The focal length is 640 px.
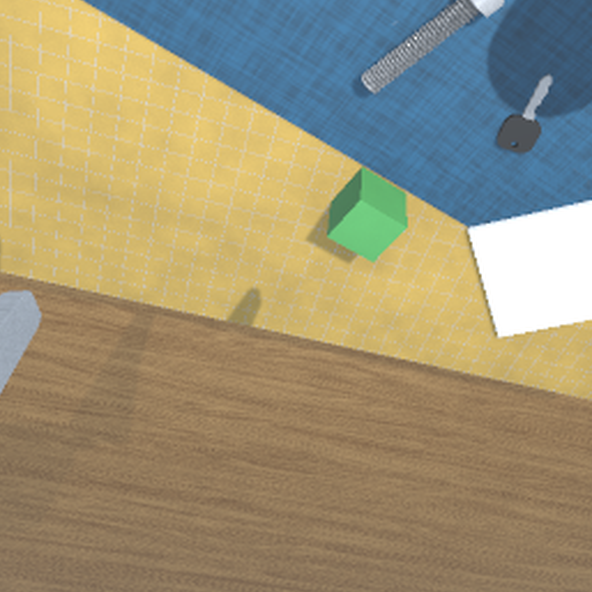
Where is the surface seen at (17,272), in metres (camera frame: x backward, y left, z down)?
(-0.432, 0.171, -0.018)

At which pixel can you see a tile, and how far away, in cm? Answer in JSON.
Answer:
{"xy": [558, 263], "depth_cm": 37.5}

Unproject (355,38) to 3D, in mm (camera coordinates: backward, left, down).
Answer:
(-291, -28, -124)

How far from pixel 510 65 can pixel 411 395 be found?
4.161 feet

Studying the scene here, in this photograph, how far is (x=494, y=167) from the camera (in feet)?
1.098

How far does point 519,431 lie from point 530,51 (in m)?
1.422

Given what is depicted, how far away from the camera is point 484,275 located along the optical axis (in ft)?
1.273

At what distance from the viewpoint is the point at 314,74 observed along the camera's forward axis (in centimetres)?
30.8

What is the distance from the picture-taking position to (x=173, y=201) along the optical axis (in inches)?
14.89

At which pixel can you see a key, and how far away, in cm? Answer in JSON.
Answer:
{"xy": [524, 123], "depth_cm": 31.0}

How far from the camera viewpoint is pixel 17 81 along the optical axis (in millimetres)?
333

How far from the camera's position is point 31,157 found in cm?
36.7

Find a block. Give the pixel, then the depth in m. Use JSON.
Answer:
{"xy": [367, 215], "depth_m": 0.331}

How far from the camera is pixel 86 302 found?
1.385m

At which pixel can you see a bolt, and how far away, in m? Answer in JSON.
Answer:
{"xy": [436, 31], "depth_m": 0.270}

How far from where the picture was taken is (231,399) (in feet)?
5.152
